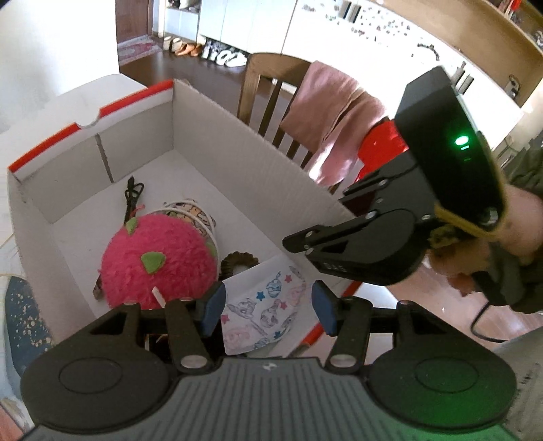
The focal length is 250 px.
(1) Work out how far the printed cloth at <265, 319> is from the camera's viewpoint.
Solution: Approximately 9.1 inches
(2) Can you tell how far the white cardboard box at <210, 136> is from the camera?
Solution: Approximately 10.1 inches
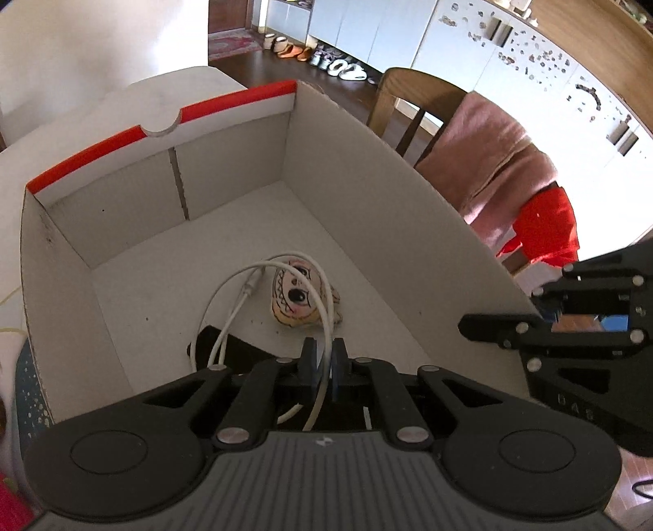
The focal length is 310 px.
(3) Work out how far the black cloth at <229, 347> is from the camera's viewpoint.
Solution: Approximately 7.7 inches
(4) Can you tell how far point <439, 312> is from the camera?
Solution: Approximately 7.7 inches
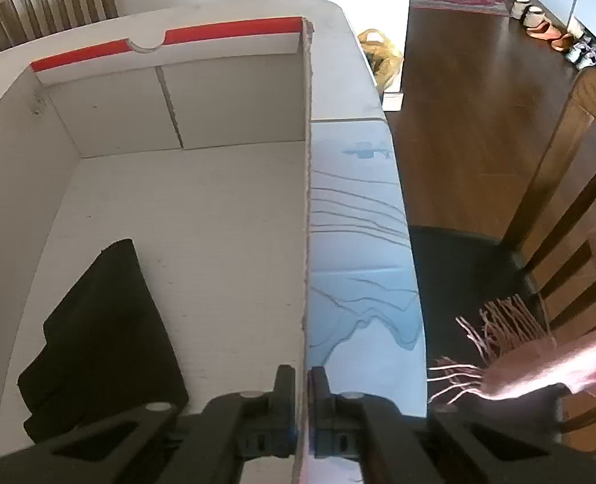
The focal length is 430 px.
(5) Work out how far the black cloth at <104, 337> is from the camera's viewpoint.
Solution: Approximately 9.0 inches
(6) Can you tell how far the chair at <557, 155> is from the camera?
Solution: Approximately 19.8 inches
